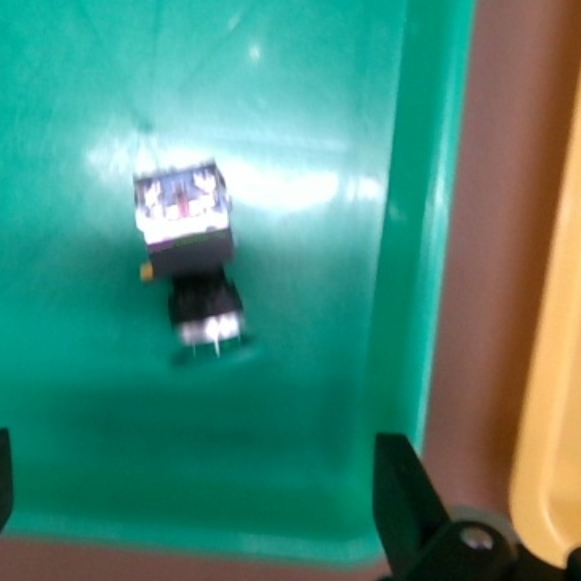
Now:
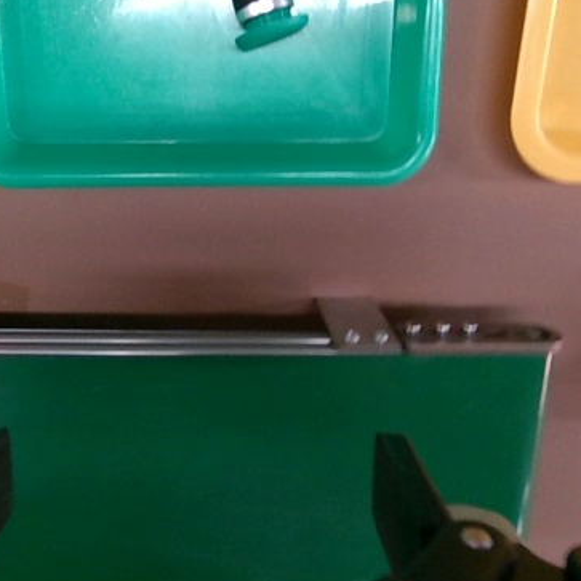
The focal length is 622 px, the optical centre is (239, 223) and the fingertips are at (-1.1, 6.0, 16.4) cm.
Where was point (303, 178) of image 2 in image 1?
[237, 544]
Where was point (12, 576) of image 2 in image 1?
out of view
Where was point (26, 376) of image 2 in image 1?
out of view
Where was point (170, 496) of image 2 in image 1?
out of view
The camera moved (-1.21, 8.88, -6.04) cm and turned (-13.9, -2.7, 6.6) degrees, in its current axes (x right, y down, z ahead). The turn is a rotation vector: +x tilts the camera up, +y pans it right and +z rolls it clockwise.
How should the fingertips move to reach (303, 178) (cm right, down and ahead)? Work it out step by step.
In image 1: (237, 544)
Lens distortion: small
Corrected for the turn = (237, 544) rotated by (13.9, 2.7, -6.6) degrees = (291, 369)
Shift in y = 369 - 178 = 191 px
Pixels from centre = 369 - 223 = 146 px
Depth = (focal length × move down - pixels from centre × move ahead) / shift = (622 × 8.88 - 146 × (-6.04)) / 191 = (5523.36 - (-881.84)) / 191 = 6405.2 / 191 = 33.5 cm
Right of the camera = (x - centre x) × depth / focal length = (303 - 239) × 33.5 / 622 = 3.4 cm
Down from the camera = (y - centre y) × depth / focal length = (178 - 223) × 33.5 / 622 = -2.4 cm
Offset = (right, down, depth) - fingertips = (3.4, -2.4, 33.5) - (-1.1, 6.0, 16.4) = (4.5, -8.4, 17.1) cm
If I closed now, would that point be between the fingertips? no
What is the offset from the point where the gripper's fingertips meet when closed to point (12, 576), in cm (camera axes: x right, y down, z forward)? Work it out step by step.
In image 1: out of view, so can't triangulate
Depth ≈ 33.5 cm
Right of the camera ≈ -12.4 cm
Down from the camera ≈ 19.3 cm
Offset = (right, down, depth) - fingertips = (-12.4, 19.3, 33.5) - (-1.1, 6.0, 16.4) = (-11.3, 13.3, 17.1) cm
If I closed now, would that point be between the fingertips? no
